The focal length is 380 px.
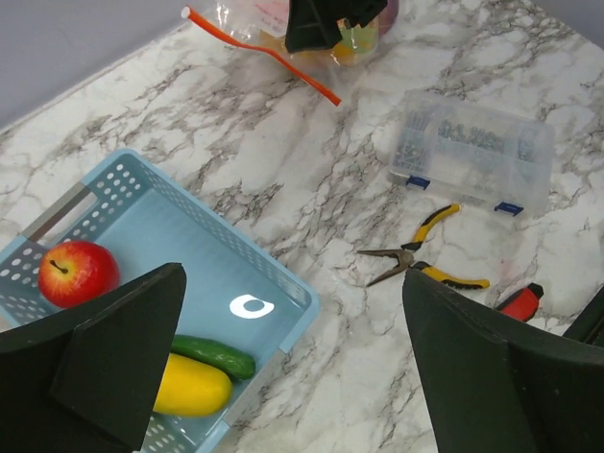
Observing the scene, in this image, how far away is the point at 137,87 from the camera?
57.4 centimetres

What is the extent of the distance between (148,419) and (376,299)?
14.63 inches

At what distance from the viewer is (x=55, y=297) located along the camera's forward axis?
1.292 ft

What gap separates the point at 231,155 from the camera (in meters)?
0.532

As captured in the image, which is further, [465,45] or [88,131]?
[465,45]

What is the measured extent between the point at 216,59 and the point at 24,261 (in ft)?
1.285

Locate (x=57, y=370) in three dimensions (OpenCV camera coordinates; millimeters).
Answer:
(-48, 29, 74)

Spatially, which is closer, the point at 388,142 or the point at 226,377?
the point at 226,377

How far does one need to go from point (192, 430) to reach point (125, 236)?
0.250 m

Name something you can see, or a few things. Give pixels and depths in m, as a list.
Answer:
- red apple (78,274): 0.401 m
- blue basket (235,274): 0.467 m
- green cucumber (213,356): 0.406 m

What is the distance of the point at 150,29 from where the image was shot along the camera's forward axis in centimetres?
60.1

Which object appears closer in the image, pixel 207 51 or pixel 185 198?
pixel 185 198

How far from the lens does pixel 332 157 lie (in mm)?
532

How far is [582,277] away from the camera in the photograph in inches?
18.55

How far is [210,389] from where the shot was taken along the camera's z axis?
36.9cm

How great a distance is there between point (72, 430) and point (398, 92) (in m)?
0.587

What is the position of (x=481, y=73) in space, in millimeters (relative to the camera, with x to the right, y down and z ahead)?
(284, -242, 589)

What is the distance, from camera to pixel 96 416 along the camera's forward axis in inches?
3.46
